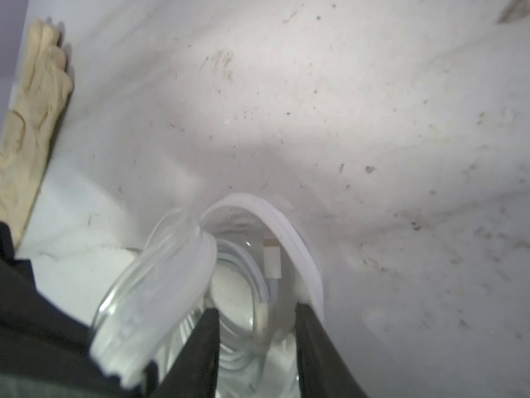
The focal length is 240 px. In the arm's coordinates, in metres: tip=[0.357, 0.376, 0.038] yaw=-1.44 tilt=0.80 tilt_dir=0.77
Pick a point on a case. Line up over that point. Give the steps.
Case: at (303, 247)
Where the gripper would land: (277, 306)
Offset right in the picture ≈ 0.013 m
Offset up in the picture ≈ 0.025 m
Picture right, in the arm's axes = (cos(yaw), sin(yaw)) = (cos(-1.44), sin(-1.44)) = (0.130, -0.991)
Picture up, in the arm's axes = (-sin(yaw), cos(yaw)) = (0.991, 0.130)
Move = offset right * picture right + offset up * picture up = 0.013 * (0.130, -0.991) + 0.025 * (0.991, 0.130) = (0.026, -0.010) m
Goal = tip + move = (0.357, 0.376) + (0.026, -0.010) = (0.383, 0.366) m
Length of the move = sqrt(0.026^2 + (-0.010)^2) = 0.028 m
Lined up before moving (within 0.02 m)? 0.028 >= 0.02, so no
